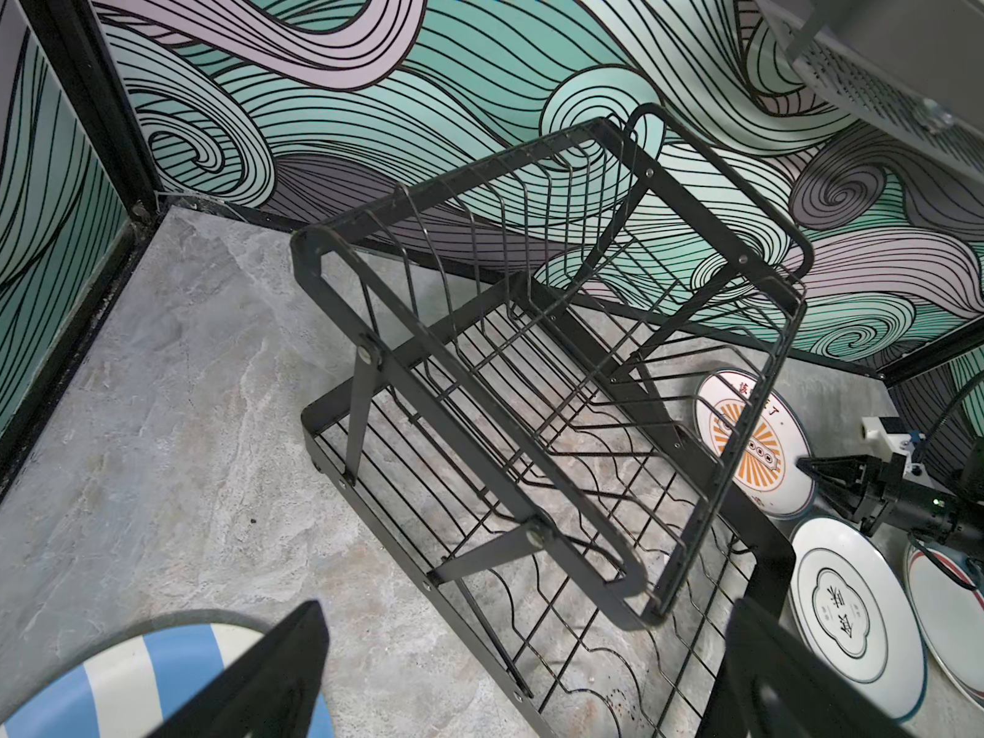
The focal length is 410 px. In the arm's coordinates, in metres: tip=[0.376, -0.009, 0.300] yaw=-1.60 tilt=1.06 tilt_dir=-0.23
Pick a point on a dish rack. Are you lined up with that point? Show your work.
Dish rack: at (614, 542)
Where the gripper would land if lowered vertically: (405, 640)
Error right in the picture ≈ 0.036 m
Error up in the picture ≈ 0.020 m
Picture right, in the arm's axes = (cos(yaw), sin(yaw)) = (cos(-1.60), sin(-1.60)) = (-0.029, -1.000)
Picture up, in the arm's axes = (-sin(yaw), cos(yaw)) = (1.000, -0.029)
Move = error right × picture right + error up × picture up = 0.036 × (-0.029, -1.000) + 0.020 × (1.000, -0.029) = (0.019, -0.037) m
Target = tip + move = (0.376, -0.009) + (0.019, -0.037) = (0.395, -0.046) m
Distance to move = √(0.019² + (-0.037)²) = 0.042 m
Lined up (within 0.02 m)? 0.042 ≥ 0.02, so no
